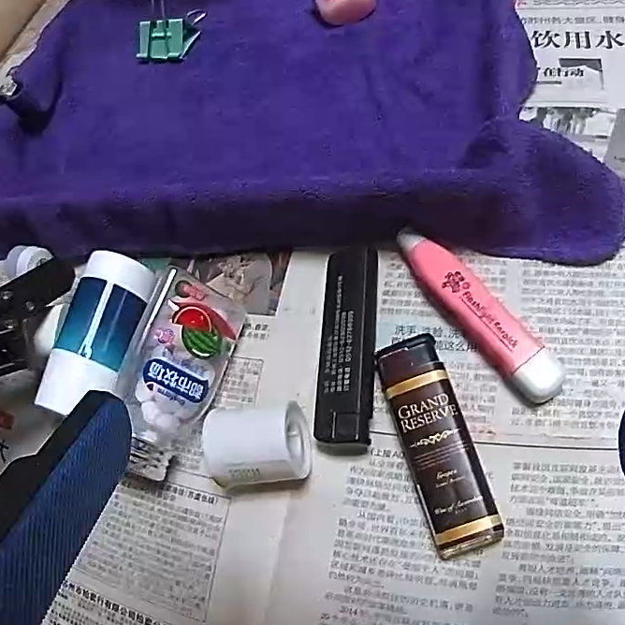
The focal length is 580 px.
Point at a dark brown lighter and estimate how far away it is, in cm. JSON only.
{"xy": [449, 478], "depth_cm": 17.7}
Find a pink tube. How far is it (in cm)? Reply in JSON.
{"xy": [455, 288], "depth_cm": 21.2}
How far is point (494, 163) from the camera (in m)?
0.20
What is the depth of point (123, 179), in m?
0.30
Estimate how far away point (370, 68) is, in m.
0.29
